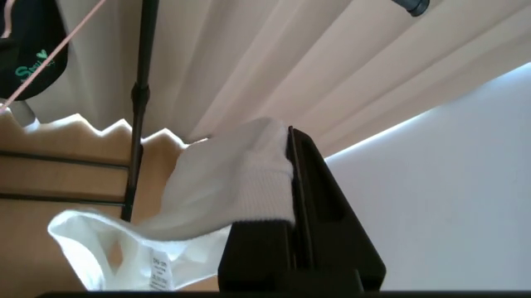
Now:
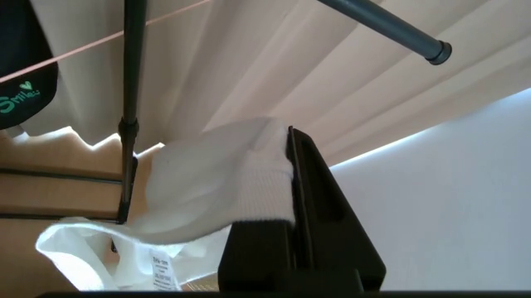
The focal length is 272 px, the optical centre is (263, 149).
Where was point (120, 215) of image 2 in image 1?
[127, 199]
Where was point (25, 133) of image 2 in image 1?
[36, 121]
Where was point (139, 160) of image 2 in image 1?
[145, 145]
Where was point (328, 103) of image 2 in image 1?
[328, 84]
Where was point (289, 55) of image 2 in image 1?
[291, 32]
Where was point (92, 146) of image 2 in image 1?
[100, 132]
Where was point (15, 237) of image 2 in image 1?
[27, 218]
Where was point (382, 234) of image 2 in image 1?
[384, 218]
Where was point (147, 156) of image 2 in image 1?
[153, 143]
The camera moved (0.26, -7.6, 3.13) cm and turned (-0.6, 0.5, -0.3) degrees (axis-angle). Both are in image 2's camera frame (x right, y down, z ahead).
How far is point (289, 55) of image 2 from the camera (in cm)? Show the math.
Same point in image 1: (291, 32)
Lens distortion: small
Without the rotation = (291, 32) rotated by (0.6, -0.5, 0.3) degrees = (289, 29)
Shift in y = 29 - 55 = -26 px
Pixels from centre = 29 - 149 = -120 px
Depth = (focal length * move down - pixels from centre * move ahead) / shift = (272 * (-7.6) - (-120) * 3.13) / (-26) = (-2067.2 - (-375.6)) / (-26) = -1691.6 / (-26) = 65.1 cm
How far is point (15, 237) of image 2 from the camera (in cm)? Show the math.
Same point in image 1: (27, 218)
Lens distortion: small
Without the rotation = (27, 218) rotated by (0.6, -0.5, 0.3) degrees = (23, 214)
Shift in y = 214 - 237 = -23 px
Pixels from centre = 214 - 149 = 65 px
Depth = (focal length * move down - pixels from centre * move ahead) / shift = (272 * (-7.6) - 65 * 3.13) / (-23) = (-2067.2 - 203.45) / (-23) = -2270.65 / (-23) = 98.7 cm
